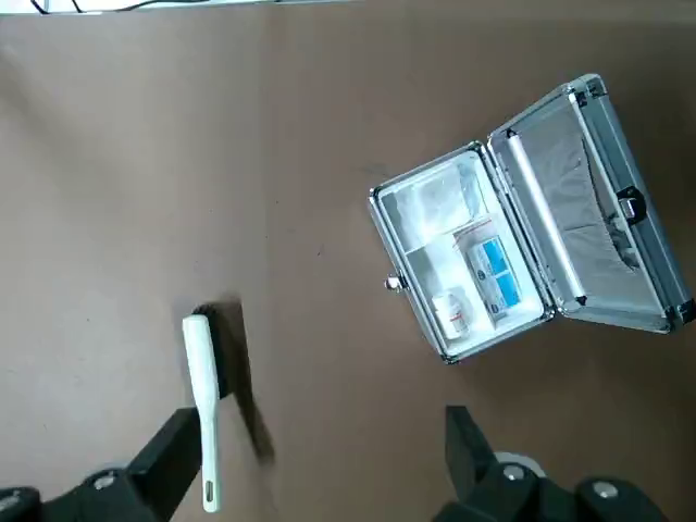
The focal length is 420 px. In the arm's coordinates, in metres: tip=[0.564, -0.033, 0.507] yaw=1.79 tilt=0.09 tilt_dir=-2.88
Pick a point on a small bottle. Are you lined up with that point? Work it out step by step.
Small bottle: at (448, 307)
Spot straight below the gripper: (346, 288)
Gap right in the picture ≈ 0.135 m
Gap up in the picture ≈ -0.016 m
Picture right, in the arm's axes = (cos(yaw), sin(yaw)) = (cos(1.79), sin(1.79)) = (-0.217, 0.976)
Picture up, in the arm's axes = (-sin(yaw), cos(yaw)) = (-0.976, -0.217)
Move = gap right × picture right + gap up × picture up = 0.135 × (-0.217, 0.976) + (-0.016) × (-0.976, -0.217) = (-0.014, 0.135) m
Goal = tip + move = (0.564, -0.033) + (-0.014, 0.135) = (0.550, 0.102) m
Length of the move = √((-0.014)² + 0.135²) = 0.136 m
Lined up (within 0.02 m)? 0.136 ≥ 0.02, so no
